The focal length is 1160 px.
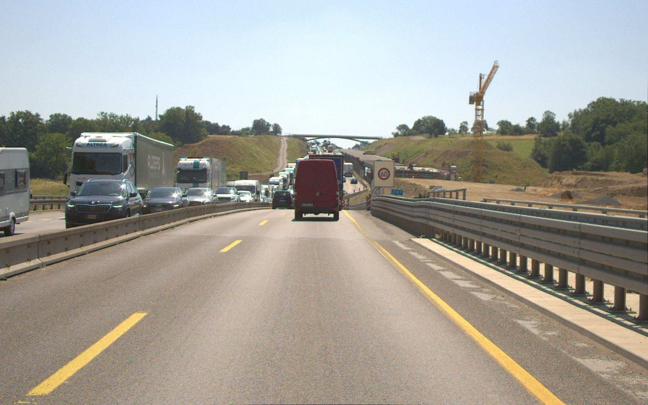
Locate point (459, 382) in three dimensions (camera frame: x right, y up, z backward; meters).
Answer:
(1.08, -1.43, -9.09)

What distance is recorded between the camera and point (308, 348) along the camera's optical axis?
10843 millimetres

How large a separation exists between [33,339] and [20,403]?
334 centimetres

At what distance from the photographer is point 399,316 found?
44.4ft

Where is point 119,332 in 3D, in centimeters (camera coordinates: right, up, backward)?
(-207, -137, -1184)

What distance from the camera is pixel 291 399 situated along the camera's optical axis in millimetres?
8238

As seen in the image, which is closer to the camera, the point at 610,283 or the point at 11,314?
the point at 11,314

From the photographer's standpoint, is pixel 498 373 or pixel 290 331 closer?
pixel 498 373

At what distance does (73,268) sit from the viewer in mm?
20245

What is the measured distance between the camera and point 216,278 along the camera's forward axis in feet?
60.7

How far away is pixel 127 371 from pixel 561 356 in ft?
12.8

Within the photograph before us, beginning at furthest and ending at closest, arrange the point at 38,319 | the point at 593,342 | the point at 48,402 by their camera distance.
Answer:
the point at 38,319 > the point at 593,342 > the point at 48,402

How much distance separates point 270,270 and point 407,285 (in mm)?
3430

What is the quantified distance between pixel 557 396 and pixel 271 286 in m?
9.24

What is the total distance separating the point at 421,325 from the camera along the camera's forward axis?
1272 centimetres

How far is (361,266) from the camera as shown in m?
21.4

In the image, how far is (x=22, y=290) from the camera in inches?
645

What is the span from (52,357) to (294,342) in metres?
2.39

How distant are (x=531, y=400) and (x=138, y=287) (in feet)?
32.0

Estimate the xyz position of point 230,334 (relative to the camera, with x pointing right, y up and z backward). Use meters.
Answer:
(-0.93, -1.38, -11.76)

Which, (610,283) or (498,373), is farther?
(610,283)

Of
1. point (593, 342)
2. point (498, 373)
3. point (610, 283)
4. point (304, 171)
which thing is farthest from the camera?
point (304, 171)

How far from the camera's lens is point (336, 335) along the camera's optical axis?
38.9ft
